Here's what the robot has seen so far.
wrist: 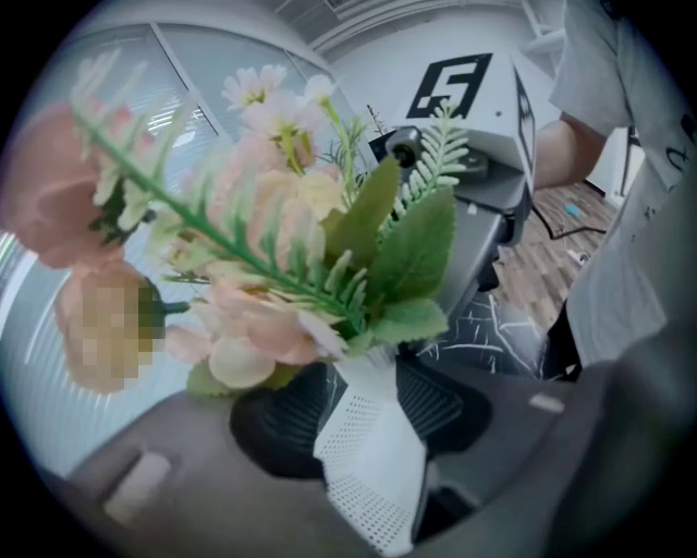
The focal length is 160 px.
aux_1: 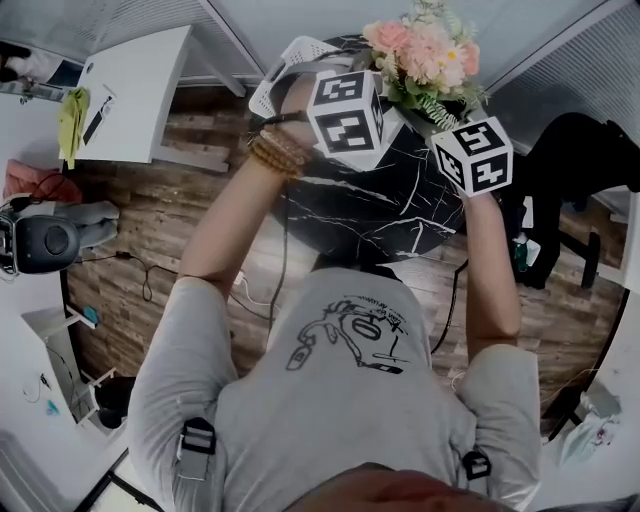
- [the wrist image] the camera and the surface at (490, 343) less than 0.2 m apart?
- no
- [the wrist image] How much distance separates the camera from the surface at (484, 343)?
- 0.378 m
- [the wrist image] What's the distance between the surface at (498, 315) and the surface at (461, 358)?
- 0.185 m
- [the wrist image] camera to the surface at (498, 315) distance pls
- 0.406 m
